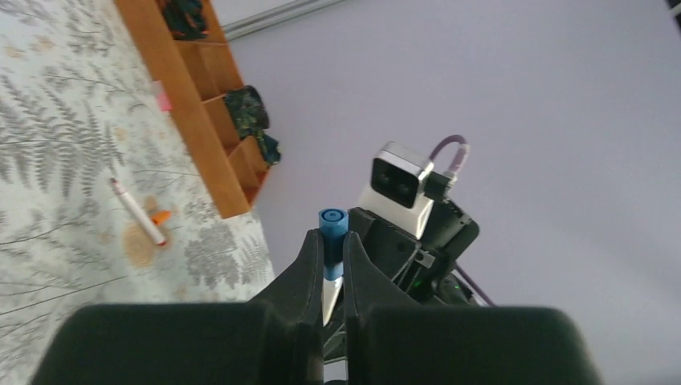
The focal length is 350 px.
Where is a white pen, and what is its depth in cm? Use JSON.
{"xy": [131, 204], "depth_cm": 34.3}
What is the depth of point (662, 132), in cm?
70.1
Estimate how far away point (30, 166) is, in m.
0.255
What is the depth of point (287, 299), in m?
0.078
